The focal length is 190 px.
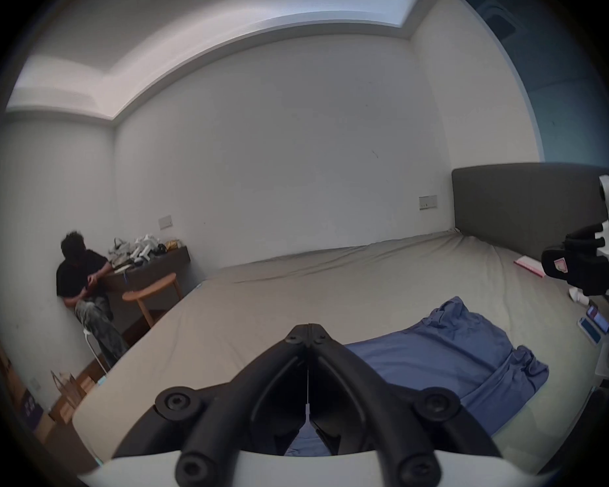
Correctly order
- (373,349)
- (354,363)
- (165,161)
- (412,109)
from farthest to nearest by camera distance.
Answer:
(165,161) → (412,109) → (373,349) → (354,363)

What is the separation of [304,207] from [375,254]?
1.869 ft

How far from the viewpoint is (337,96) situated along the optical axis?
3.466ft

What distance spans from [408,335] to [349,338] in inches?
6.98

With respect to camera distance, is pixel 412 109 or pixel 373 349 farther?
pixel 412 109

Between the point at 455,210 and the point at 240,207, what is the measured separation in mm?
1664

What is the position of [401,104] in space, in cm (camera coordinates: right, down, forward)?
(72.7, -105.5, 102.5)

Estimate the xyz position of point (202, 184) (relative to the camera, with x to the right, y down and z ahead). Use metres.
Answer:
(-0.797, -0.461, 1.267)

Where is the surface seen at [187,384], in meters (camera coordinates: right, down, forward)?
(-0.344, 0.411, 0.369)

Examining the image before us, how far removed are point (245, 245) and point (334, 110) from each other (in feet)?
3.913

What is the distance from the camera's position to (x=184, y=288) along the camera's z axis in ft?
4.985

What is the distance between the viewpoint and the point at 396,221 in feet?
4.117

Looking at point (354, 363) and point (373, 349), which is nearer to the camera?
point (354, 363)

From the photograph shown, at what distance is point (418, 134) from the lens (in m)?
1.074

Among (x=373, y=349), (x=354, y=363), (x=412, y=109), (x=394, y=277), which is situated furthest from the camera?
(x=412, y=109)

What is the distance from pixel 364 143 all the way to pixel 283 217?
30.60 inches

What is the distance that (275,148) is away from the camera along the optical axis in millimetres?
1182

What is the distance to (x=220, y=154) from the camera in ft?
3.957

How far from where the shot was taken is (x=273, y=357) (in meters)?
0.074

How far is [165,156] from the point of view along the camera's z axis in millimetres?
1214

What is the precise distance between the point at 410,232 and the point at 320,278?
0.837 meters

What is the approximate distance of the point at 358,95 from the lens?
104.0cm
